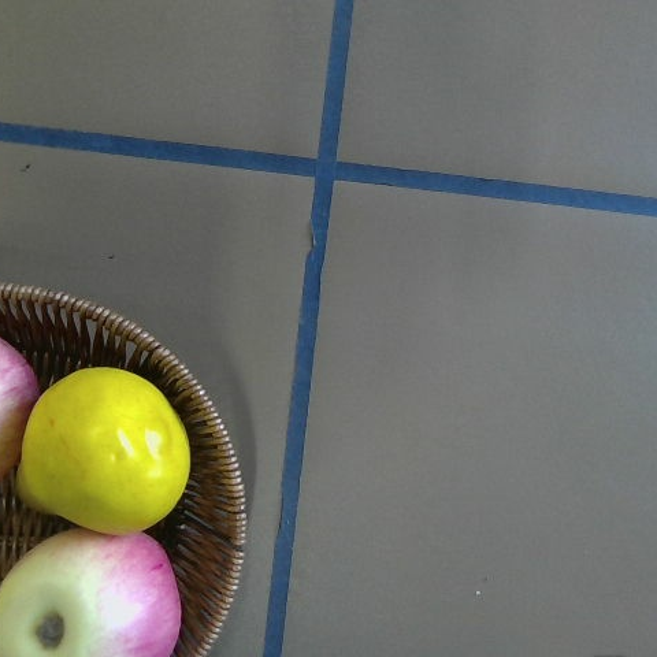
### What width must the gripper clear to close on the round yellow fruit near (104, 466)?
7.2 centimetres.

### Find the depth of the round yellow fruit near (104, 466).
26.6 centimetres.

